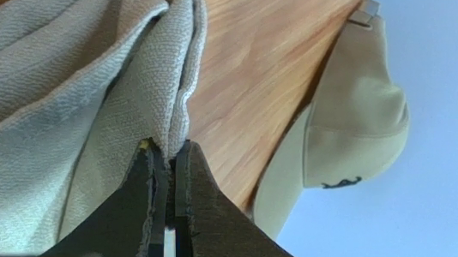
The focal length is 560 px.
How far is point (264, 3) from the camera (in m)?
0.319
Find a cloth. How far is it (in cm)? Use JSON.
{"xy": [61, 83], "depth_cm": 14.3}
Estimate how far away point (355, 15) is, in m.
0.579
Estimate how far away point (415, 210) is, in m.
0.729
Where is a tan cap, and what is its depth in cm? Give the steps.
Pixel: (343, 140)
Edge pixels: (303, 109), (395, 159)
Size in the image = √((395 - 303)² + (159 - 109)²) = 105 px
True size ≈ 10.8 cm
Distance from the camera = focal length × true size / size in the image = 560 × 10.8 / 105 = 57.6 cm
